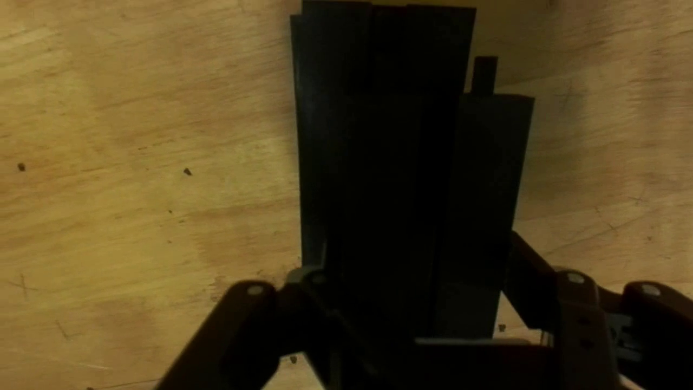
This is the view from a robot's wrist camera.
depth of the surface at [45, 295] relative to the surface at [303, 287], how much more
approximately 13.7 centimeters
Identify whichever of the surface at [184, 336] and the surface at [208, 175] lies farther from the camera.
the surface at [184, 336]
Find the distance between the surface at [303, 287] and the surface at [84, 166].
approximately 17.2 centimeters
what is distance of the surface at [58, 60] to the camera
approximately 19.8 centimeters
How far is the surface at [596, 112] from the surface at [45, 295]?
approximately 34.0 centimeters
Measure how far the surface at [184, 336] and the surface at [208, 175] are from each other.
approximately 11.8 centimeters
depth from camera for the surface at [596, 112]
approximately 19.9 centimeters
